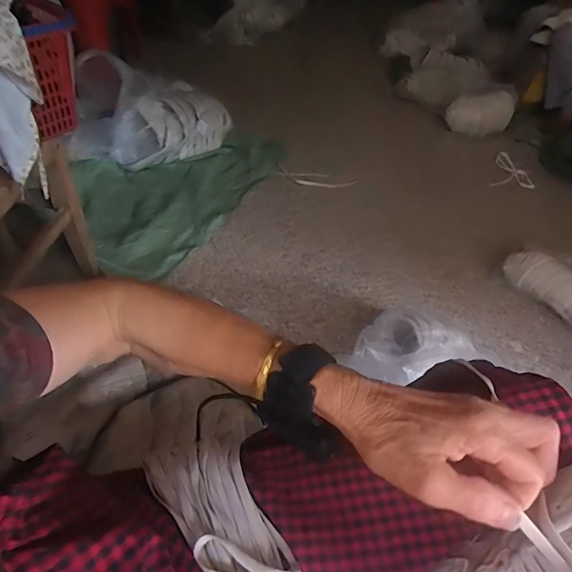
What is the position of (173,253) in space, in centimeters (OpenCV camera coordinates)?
(-29.6, -8.6, 104.7)

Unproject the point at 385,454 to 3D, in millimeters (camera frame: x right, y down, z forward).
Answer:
(61, 104, 246)

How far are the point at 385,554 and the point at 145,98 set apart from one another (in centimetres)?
121.9

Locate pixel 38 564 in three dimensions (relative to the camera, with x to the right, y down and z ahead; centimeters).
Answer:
(-12.4, 14.0, 19.9)

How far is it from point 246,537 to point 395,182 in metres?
1.339

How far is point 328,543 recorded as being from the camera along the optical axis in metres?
0.304

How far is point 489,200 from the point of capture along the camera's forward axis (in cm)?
145.2

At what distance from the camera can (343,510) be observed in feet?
1.040

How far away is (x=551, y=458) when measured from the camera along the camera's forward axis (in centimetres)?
25.7

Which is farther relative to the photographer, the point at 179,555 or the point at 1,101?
the point at 1,101

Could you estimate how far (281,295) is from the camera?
1048 mm

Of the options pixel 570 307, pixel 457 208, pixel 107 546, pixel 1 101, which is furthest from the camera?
pixel 457 208

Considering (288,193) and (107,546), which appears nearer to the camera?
(107,546)

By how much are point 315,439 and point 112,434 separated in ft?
1.313

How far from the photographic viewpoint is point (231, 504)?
1.075 ft

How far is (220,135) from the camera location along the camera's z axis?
1368 millimetres

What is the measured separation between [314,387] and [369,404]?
3.8 cm

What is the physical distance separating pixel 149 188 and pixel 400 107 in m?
1.248

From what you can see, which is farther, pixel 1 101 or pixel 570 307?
pixel 570 307

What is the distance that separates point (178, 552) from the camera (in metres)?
0.276

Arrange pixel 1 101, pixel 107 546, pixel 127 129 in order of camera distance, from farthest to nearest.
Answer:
pixel 127 129, pixel 1 101, pixel 107 546

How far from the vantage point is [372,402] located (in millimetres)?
265

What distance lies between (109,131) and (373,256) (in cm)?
86.0
